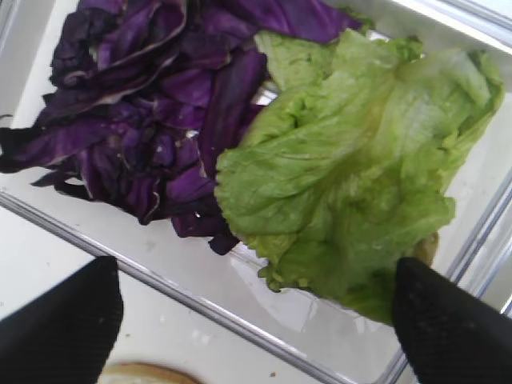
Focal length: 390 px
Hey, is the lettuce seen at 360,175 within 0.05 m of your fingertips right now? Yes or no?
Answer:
No
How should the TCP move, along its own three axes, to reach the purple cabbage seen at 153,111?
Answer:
Left by 0.046 m, then up by 0.039 m, then forward by 0.073 m
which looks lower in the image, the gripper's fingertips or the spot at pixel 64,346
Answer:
The spot at pixel 64,346
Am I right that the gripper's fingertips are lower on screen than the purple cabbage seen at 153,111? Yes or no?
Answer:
Yes
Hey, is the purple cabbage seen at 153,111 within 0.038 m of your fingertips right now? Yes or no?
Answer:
No
